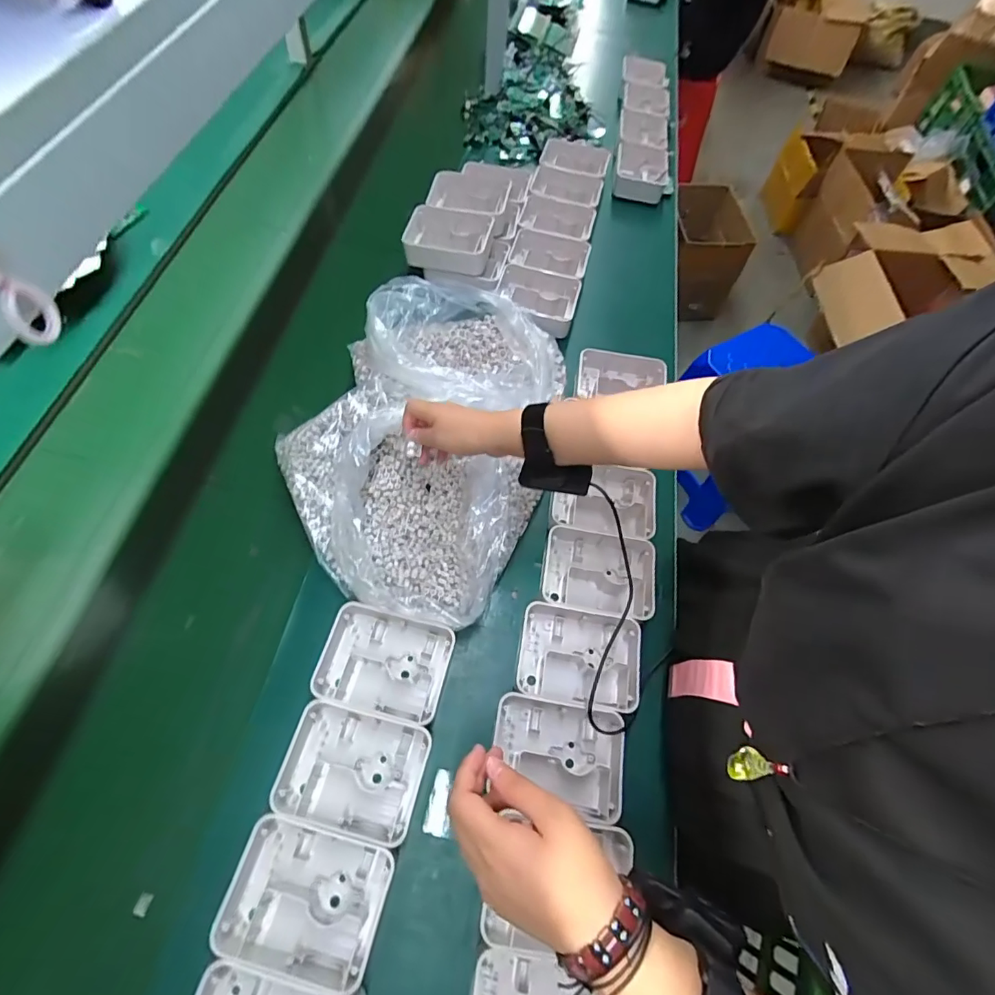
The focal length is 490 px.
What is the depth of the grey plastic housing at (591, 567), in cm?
58.4
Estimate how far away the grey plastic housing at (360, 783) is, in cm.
47.4
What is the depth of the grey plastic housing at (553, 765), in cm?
49.6
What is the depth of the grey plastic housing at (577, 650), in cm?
53.8
